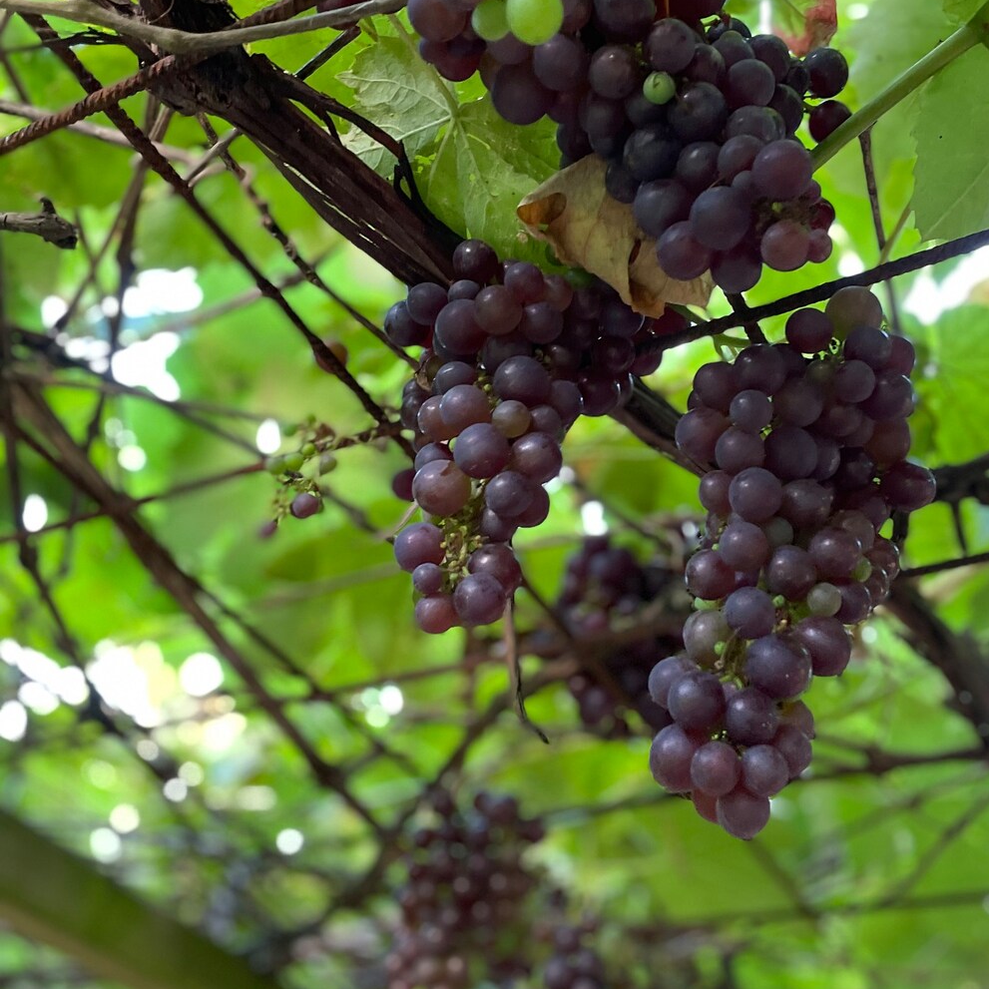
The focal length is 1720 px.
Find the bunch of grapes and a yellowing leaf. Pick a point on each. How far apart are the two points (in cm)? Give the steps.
Bunch of grapes: at (782, 546), depth ~ 51.0 cm
Yellowing leaf: at (604, 239), depth ~ 52.0 cm
Gap in the image plane ~ 10.6 cm
Depth gap = 52.0 - 51.0 = 1.0 cm
Straight-line distance = sqrt(gap in the image plane**2 + depth gap**2) = sqrt(10.6**2 + 1.0**2) = 10.6 cm
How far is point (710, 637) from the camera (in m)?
0.505
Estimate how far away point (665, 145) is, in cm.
49.3
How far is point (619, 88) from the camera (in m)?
0.493
